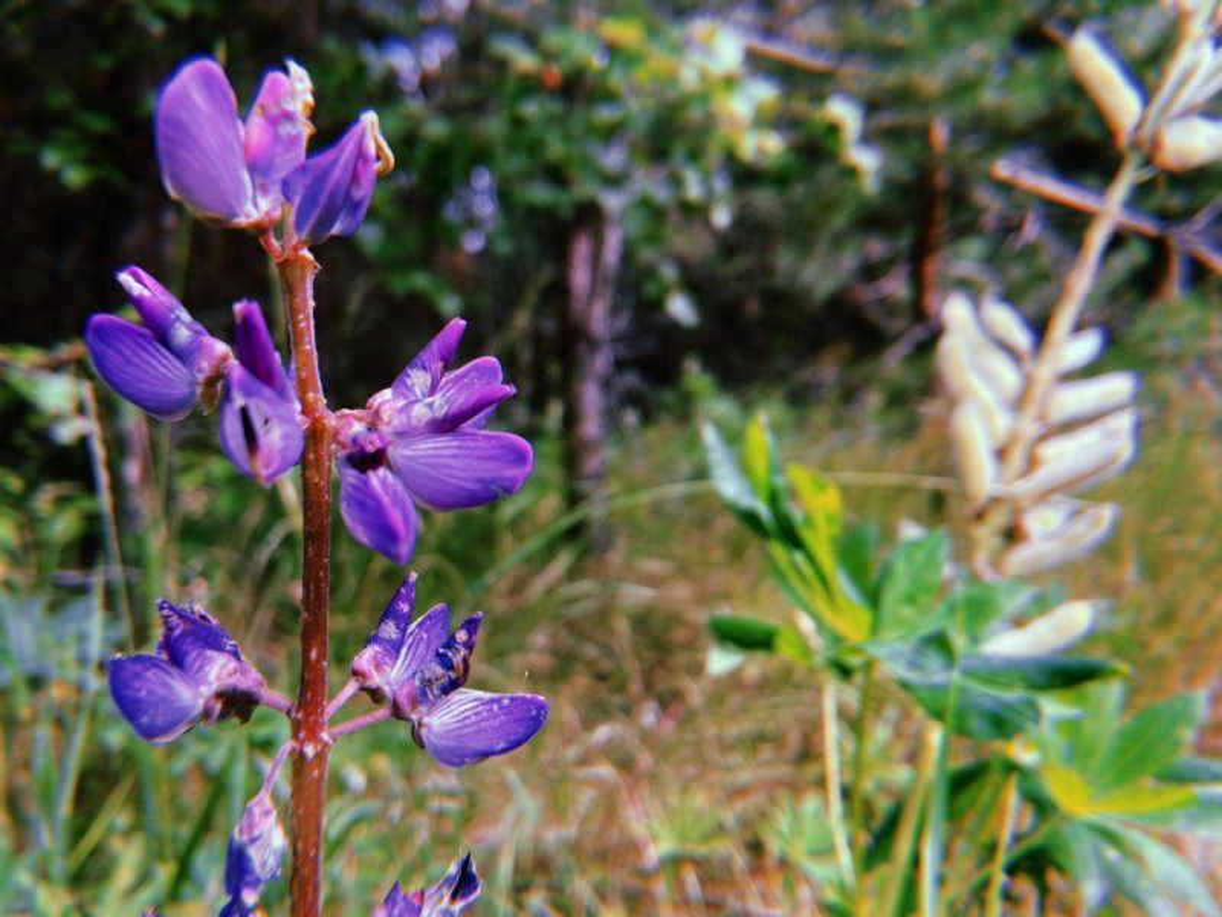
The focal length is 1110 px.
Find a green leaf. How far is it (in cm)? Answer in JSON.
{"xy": [1037, 671], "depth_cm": 29.1}
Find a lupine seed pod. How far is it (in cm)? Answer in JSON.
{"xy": [1062, 543], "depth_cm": 31.1}
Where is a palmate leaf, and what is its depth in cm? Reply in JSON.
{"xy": [979, 682], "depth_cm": 29.7}
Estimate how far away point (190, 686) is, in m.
0.202
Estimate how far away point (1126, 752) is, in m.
0.325
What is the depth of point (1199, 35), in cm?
29.3
